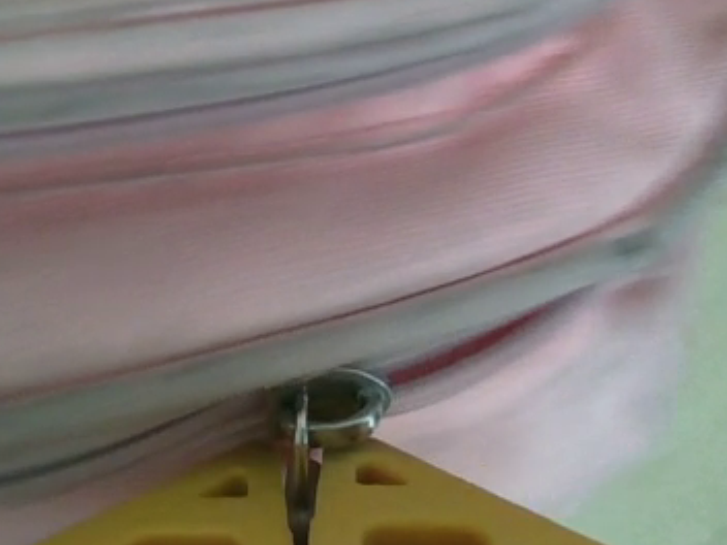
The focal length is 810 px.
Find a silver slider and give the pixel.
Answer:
(343, 405)

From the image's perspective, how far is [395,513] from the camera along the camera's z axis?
0.08 metres

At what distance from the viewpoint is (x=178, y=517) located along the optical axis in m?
0.07

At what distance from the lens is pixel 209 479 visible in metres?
0.08

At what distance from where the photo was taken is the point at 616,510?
0.834ft

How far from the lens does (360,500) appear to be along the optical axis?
7.8 centimetres

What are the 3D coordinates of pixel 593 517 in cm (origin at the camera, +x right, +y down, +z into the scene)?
(6.6, 7.0, 25.0)

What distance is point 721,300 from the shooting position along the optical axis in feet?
0.94

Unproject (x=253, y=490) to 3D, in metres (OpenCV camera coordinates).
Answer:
(-0.011, 0.021, 0.082)

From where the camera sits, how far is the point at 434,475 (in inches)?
3.27

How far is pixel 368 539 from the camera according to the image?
0.07 metres
